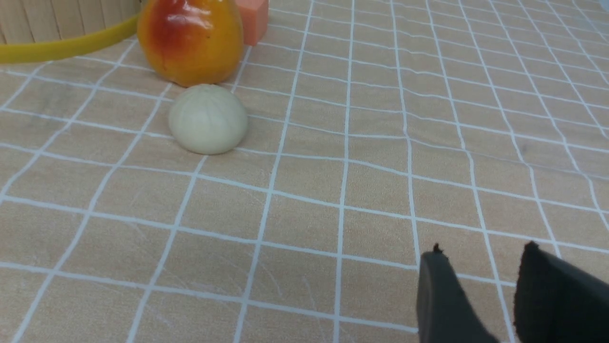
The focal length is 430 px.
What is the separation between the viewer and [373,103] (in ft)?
1.232

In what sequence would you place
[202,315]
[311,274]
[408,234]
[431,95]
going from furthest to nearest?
[431,95]
[408,234]
[311,274]
[202,315]

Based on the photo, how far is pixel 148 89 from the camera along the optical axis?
34.1 centimetres

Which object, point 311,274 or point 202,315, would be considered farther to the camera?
point 311,274

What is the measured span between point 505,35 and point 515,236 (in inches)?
13.05

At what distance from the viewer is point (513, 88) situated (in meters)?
0.432

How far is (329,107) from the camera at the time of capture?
1.188ft

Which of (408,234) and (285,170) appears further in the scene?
(285,170)

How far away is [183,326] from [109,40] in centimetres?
27.6

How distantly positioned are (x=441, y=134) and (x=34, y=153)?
11.63 inches

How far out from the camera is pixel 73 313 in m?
0.207

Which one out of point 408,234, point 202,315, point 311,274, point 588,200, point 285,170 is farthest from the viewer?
point 588,200

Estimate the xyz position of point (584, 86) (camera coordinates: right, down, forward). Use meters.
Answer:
(0.288, -0.098, 0.460)

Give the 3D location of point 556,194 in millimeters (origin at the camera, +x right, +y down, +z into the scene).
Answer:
(182, 11, 326)

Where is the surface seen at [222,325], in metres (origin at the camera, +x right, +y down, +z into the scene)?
(-0.045, 0.072, 0.214)

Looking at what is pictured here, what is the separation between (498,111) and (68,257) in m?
0.359

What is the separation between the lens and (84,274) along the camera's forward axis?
222 mm

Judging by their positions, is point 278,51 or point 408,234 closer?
point 408,234

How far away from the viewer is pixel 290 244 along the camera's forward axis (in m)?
0.256

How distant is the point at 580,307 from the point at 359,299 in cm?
16.0

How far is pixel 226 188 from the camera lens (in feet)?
0.911

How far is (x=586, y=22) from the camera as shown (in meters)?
0.610

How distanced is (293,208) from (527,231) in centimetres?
16.0
